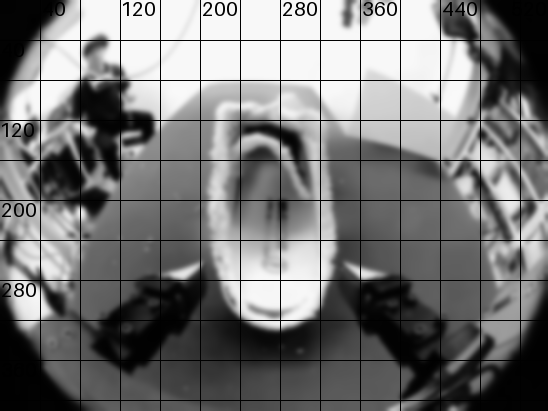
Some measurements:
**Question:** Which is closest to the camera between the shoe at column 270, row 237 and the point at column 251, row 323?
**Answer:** The point at column 251, row 323.

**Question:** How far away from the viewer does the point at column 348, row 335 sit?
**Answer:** ~10.6 cm.

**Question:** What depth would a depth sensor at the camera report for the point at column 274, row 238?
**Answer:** ~13.1 cm.

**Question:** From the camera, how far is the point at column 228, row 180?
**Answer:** ~11.0 cm.

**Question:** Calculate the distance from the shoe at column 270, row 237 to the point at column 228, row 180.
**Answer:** ~5.2 cm.

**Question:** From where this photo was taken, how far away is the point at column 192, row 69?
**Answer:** ~109.4 cm.

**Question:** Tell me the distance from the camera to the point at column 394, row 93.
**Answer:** ~22.6 cm.

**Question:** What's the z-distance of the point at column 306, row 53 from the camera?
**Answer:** ~104.1 cm.

